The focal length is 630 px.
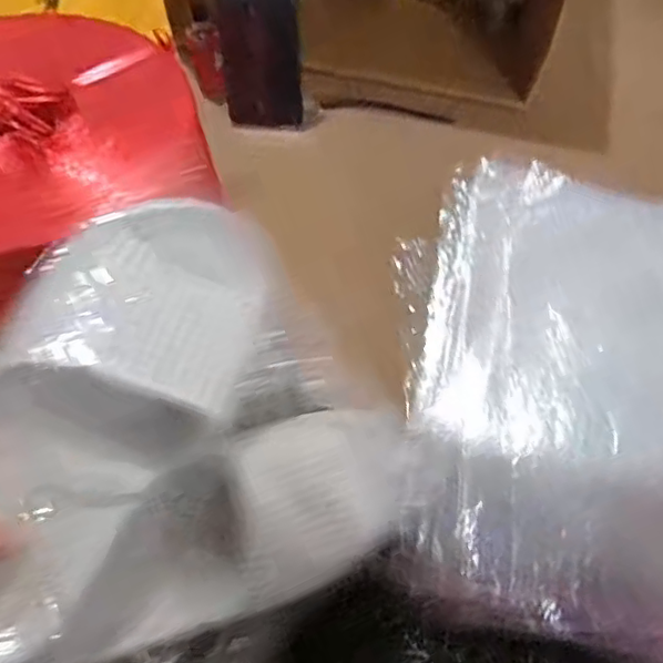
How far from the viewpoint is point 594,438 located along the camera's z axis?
0.469m

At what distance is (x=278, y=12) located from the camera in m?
0.673

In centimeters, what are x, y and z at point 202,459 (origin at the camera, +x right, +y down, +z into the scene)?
(-7.0, 7.1, 34.9)

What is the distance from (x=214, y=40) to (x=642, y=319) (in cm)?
50.1

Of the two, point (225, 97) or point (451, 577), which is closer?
point (451, 577)

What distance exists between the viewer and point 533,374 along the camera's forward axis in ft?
1.641

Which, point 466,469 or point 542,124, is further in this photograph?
point 542,124

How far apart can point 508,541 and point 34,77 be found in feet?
1.718

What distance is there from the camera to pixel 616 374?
500mm

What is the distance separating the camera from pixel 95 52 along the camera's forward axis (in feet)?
1.926

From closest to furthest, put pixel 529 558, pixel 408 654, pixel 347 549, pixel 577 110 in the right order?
pixel 347 549 < pixel 529 558 < pixel 408 654 < pixel 577 110

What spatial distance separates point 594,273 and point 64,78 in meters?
0.465

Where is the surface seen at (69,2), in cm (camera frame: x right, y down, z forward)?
(-30.2, -37.8, 85.9)

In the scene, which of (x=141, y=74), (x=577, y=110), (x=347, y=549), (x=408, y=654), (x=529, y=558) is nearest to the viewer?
(x=347, y=549)

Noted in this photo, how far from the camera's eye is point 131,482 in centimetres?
34.5

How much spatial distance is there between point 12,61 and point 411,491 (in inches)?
18.38

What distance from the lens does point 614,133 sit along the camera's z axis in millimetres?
893

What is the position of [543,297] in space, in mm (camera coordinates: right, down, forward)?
(184, -28, 537)

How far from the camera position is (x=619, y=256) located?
1.806 feet

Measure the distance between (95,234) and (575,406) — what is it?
358mm

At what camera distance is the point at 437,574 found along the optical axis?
47.2 cm

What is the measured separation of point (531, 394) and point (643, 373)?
3.91 inches
